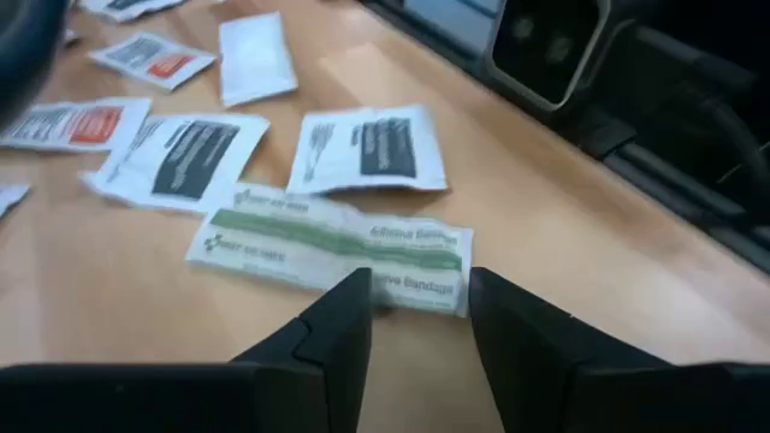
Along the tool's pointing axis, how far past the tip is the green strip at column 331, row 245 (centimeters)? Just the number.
1.7
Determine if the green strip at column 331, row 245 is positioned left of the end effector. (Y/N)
Y
